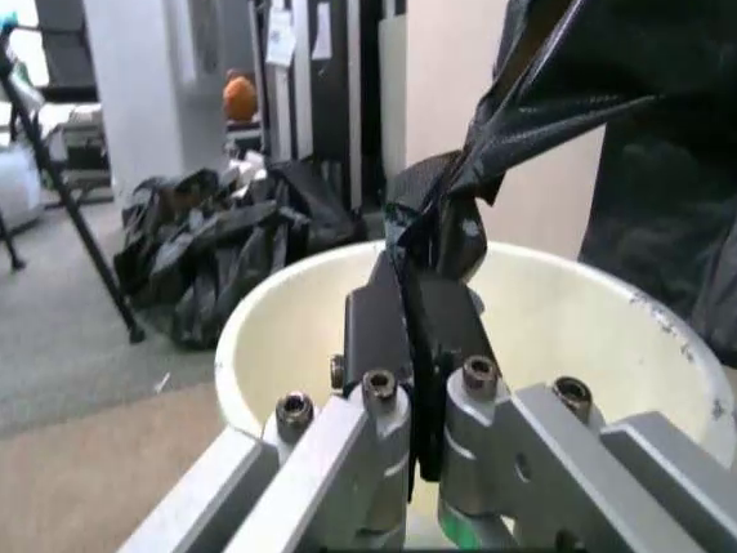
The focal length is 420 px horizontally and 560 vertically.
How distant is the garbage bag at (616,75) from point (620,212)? 300 mm.
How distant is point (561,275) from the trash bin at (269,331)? 212 mm.
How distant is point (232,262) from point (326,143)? 484 mm.
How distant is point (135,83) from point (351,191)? 1383 mm.
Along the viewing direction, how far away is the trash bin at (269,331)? 270 mm.
